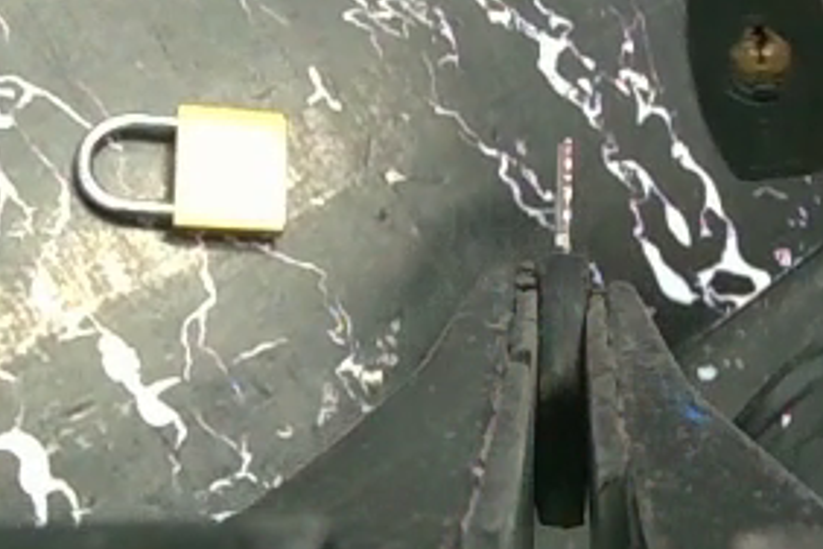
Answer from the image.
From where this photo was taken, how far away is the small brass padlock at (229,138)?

About 36.1 centimeters

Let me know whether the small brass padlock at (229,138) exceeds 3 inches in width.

Nope

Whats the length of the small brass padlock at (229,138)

About 5.8 centimeters

